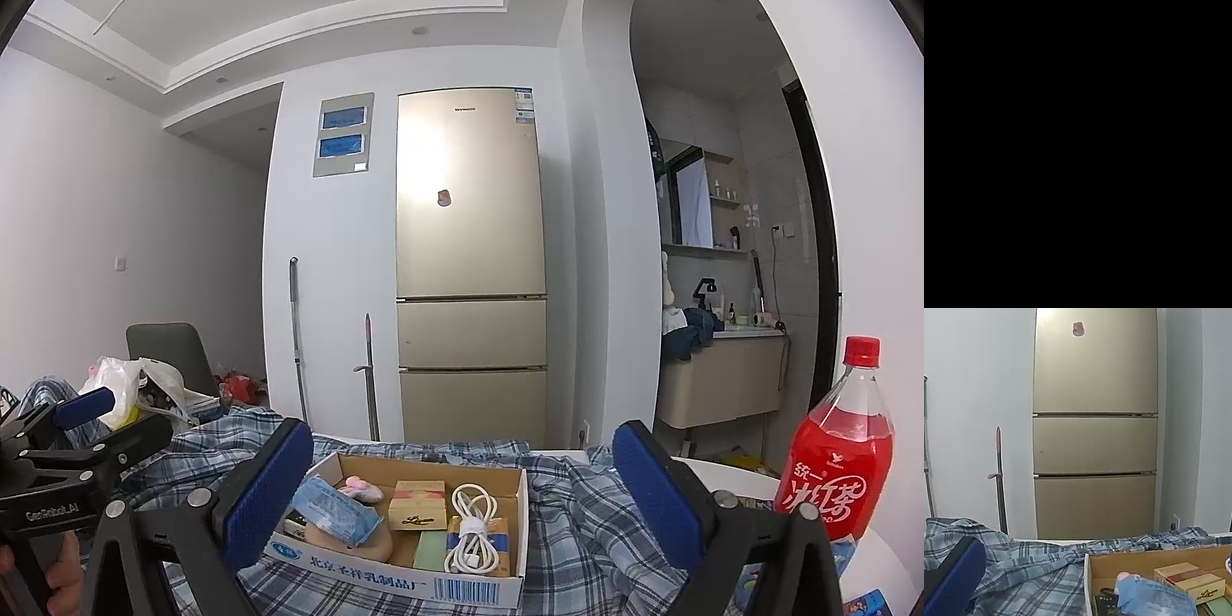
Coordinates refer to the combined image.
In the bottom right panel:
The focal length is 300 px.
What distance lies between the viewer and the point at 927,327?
59.53 inches

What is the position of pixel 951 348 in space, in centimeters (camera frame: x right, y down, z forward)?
(-76.4, -65.5, 155.2)

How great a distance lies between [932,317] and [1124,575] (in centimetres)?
181.9

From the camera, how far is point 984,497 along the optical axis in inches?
67.17

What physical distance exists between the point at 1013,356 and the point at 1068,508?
3.052ft

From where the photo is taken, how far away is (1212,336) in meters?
1.259

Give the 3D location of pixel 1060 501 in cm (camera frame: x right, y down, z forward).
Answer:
(-7.3, 16.6, 123.4)

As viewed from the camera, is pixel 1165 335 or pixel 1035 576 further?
pixel 1165 335

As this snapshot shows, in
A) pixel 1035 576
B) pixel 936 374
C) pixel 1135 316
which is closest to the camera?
pixel 1035 576

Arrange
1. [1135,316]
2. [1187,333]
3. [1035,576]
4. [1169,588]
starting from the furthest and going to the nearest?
[1187,333]
[1135,316]
[1035,576]
[1169,588]

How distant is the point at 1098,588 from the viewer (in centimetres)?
37.0

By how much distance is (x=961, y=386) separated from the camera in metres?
1.593

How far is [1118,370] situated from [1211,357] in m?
0.514

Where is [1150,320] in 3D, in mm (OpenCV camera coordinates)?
(303, -613, 1147)

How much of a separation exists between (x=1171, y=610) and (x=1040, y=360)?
3.511 feet

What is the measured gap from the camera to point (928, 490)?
1.661 m

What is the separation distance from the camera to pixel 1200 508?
1397 millimetres

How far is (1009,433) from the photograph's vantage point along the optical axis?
65.42 inches

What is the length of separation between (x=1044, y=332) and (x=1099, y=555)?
98.7 centimetres

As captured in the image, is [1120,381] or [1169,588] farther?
[1120,381]

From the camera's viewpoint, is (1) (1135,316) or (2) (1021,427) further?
(2) (1021,427)

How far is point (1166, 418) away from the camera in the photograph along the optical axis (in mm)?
1753

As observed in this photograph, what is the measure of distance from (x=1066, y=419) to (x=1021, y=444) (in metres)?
0.570
